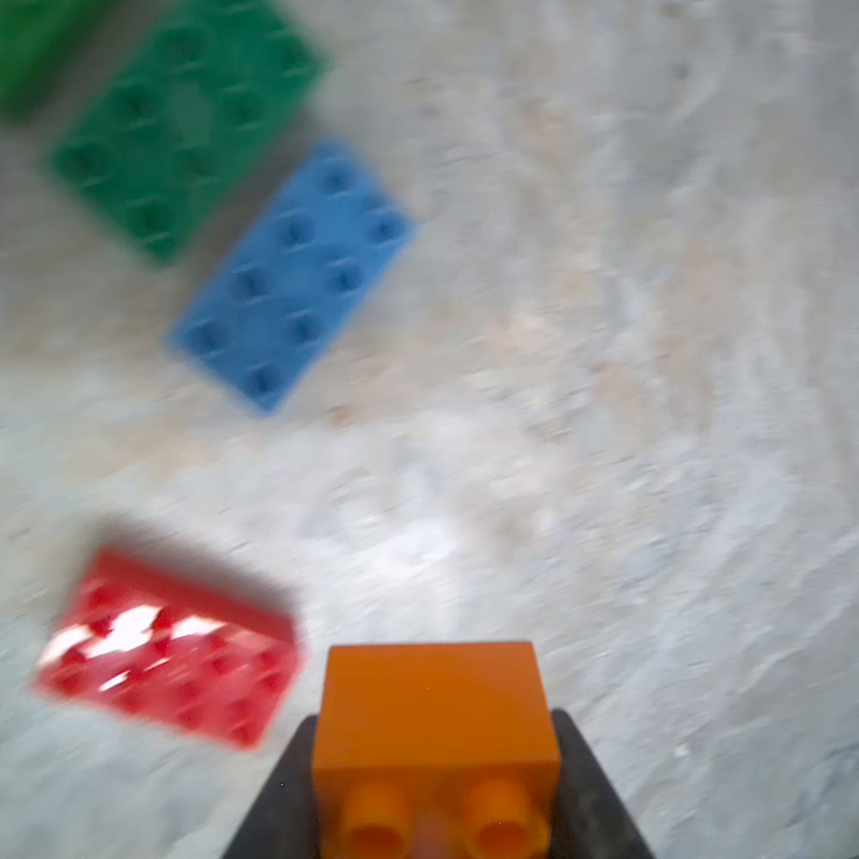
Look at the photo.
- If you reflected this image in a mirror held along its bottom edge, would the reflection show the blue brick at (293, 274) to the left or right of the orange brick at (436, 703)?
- Left.
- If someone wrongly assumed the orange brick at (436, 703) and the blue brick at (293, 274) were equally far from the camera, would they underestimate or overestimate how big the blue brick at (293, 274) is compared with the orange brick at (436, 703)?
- Underestimate.
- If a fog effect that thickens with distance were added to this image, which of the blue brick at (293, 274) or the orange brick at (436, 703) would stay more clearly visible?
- The orange brick.
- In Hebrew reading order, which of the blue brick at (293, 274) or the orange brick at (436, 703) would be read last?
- The blue brick.
